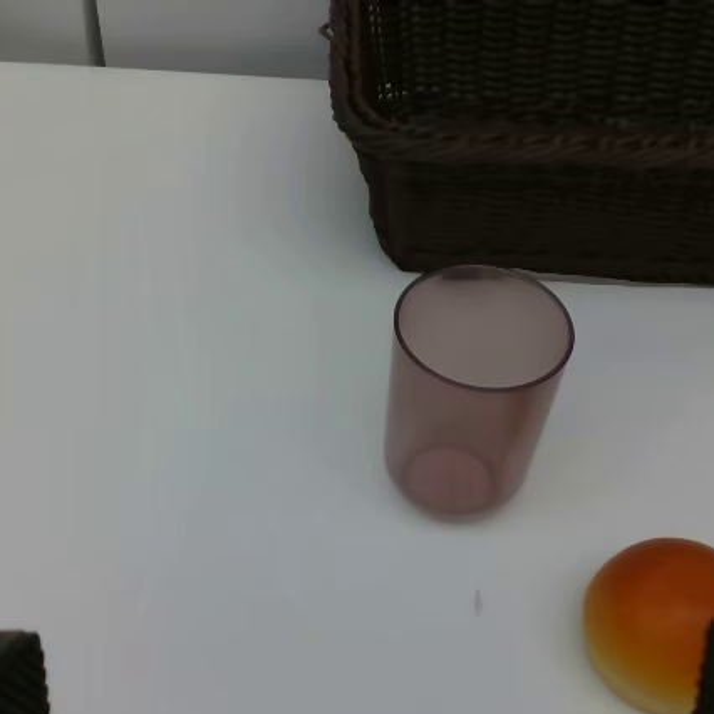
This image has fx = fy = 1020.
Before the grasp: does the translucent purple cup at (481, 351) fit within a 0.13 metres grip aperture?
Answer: yep
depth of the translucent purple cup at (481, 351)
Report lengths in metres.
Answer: 0.440
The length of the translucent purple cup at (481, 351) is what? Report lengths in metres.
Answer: 0.109
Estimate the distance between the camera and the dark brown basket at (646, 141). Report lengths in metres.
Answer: 0.470
